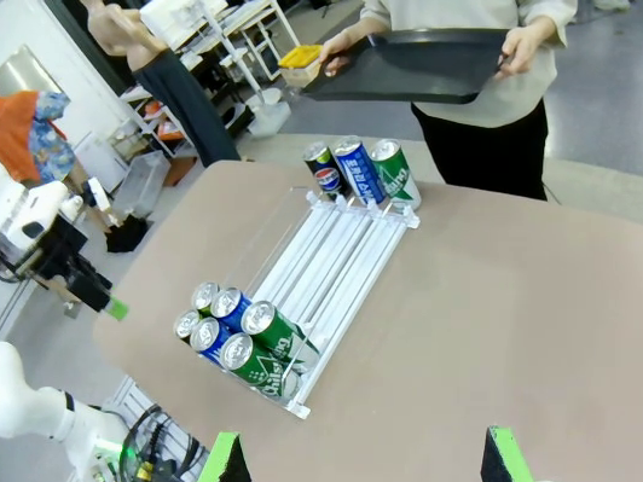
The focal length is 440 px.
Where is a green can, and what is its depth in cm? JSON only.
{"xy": [388, 157], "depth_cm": 66.3}
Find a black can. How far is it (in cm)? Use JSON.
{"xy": [318, 156], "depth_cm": 76.0}
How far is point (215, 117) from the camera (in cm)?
236.7
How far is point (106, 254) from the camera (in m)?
2.981
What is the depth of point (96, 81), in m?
3.164
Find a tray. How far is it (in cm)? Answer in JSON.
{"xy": [444, 65], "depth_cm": 67.0}
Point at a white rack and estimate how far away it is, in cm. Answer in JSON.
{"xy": [318, 283], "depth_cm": 74.5}
